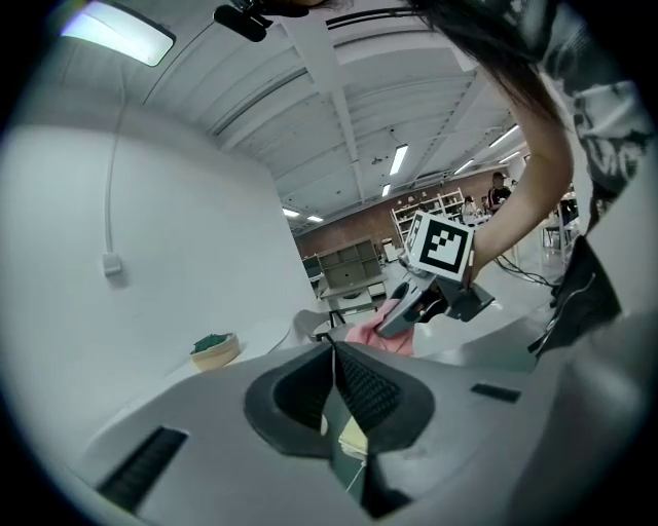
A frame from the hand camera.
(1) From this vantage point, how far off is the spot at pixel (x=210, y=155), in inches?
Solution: 42.7 in, roughly.
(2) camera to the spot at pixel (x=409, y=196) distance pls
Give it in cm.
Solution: Close to 452.4 cm.
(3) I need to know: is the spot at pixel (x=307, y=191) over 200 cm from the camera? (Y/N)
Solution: Y.
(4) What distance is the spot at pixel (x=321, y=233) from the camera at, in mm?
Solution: I'd say 5256 mm.
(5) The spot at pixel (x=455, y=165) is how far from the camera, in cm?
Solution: 372.6 cm.
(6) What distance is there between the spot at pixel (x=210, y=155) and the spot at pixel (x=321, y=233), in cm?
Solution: Close to 426.1 cm.
